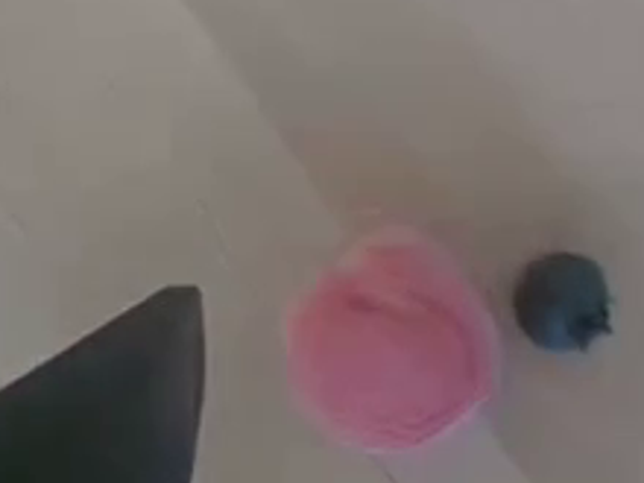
**Estimate the camera's range to point (33, 434).**
0.071 metres.

**I want to know how far point (33, 434) is from point (443, 288).**
0.067 metres.

**Which is the far one, point (45, 171) or point (443, 288)?**
Point (45, 171).

**Tell me the distance between the camera and the dark berry located at (560, 300).**
0.141 metres.

